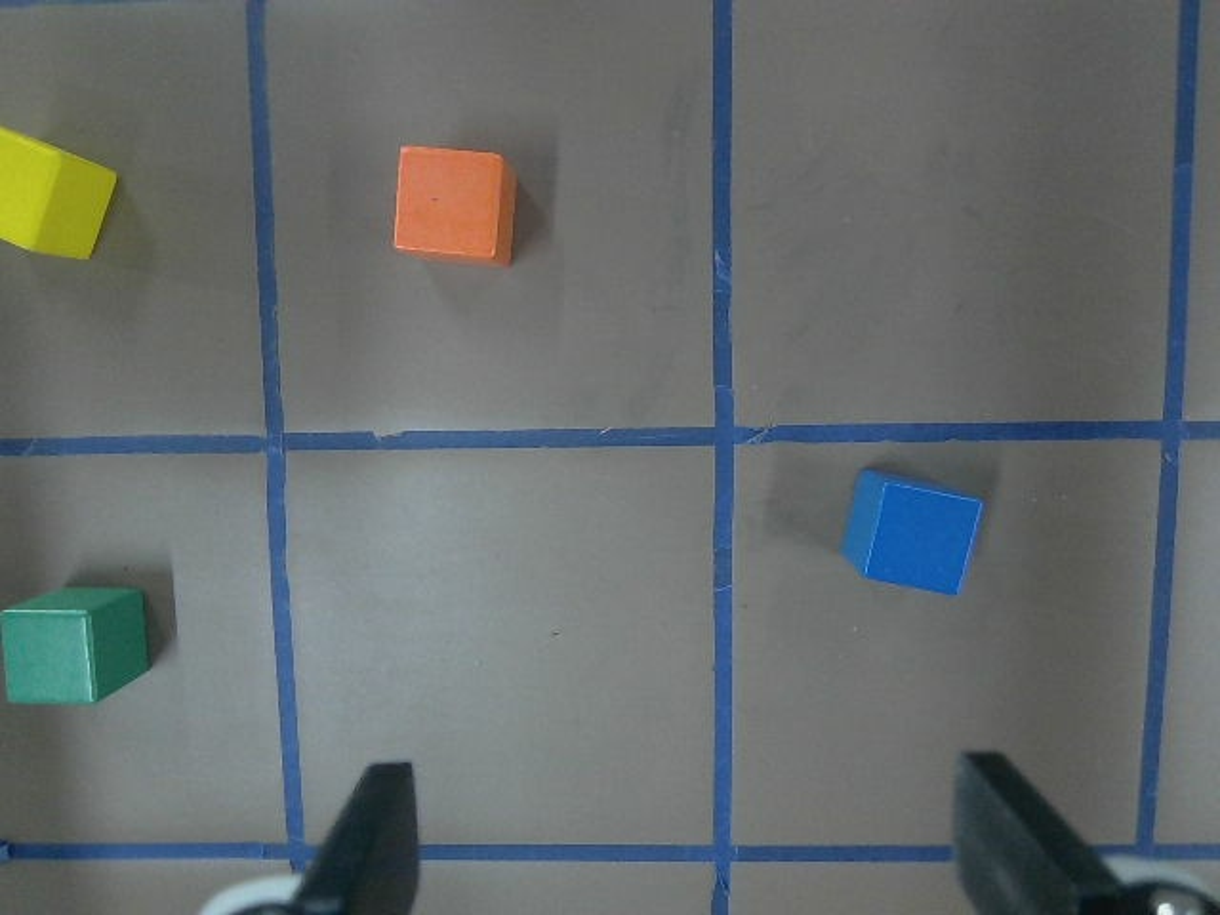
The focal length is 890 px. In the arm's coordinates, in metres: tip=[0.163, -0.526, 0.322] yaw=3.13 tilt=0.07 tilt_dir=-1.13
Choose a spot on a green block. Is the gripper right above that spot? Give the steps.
Green block: pixel (73, 639)
Going straight down, the gripper lands at: (657, 535)
Offset right in the picture ≈ -0.298 m
Offset up in the picture ≈ -0.043 m
Picture right, in the arm's axes = (cos(yaw), sin(yaw)) = (cos(3.13), sin(3.13)) = (-1.000, 0.012)
Picture up, in the arm's axes = (-sin(yaw), cos(yaw)) = (-0.012, -1.000)
Move = offset right × picture right + offset up × picture up = -0.298 × (-1.000, 0.012) + (-0.043) × (-0.012, -1.000) = (0.299, 0.039) m
Goal = tip + move = (0.163, -0.526) + (0.299, 0.039) = (0.462, -0.487) m
Length of the move = √(0.299² + 0.039²) = 0.302 m
Lined up (within 0.02 m)? 0.302 ≥ 0.02, so no
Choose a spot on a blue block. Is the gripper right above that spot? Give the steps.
Blue block: pixel (912, 528)
Going straight down, the gripper lands at: (657, 535)
Offset right in the picture ≈ 0.123 m
Offset up in the picture ≈ 0.008 m
Picture right, in the arm's axes = (cos(yaw), sin(yaw)) = (cos(3.13), sin(3.13)) = (-1.000, 0.012)
Picture up, in the arm's axes = (-sin(yaw), cos(yaw)) = (-0.012, -1.000)
Move = offset right × picture right + offset up × picture up = 0.123 × (-1.000, 0.012) + 0.008 × (-0.012, -1.000) = (-0.123, -0.007) m
Goal = tip + move = (0.163, -0.526) + (-0.123, -0.007) = (0.040, -0.533) m
Length of the move = √((-0.123)² + (-0.007)²) = 0.123 m
Lined up (within 0.02 m)? 0.123 ≥ 0.02, so no
